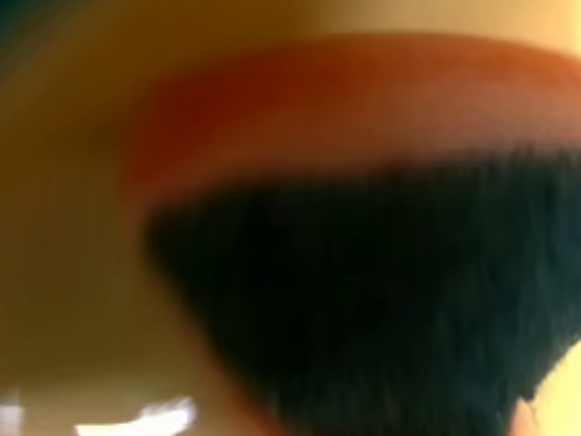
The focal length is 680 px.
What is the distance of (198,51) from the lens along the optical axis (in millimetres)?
81

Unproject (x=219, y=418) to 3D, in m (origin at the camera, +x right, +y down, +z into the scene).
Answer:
(-0.010, 0.028, 0.097)

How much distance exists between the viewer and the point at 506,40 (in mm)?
82

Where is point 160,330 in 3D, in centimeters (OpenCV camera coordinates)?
(-1.6, 1.5, 9.2)

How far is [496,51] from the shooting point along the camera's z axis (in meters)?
0.081

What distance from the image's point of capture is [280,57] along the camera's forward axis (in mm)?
82

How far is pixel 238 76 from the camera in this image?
0.269ft

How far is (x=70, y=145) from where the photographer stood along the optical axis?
0.084m

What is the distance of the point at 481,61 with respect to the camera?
8.0 centimetres

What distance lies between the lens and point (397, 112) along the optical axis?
7.7 cm

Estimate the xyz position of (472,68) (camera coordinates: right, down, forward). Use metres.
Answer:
(0.021, -0.018, 0.079)

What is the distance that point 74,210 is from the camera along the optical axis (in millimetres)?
87
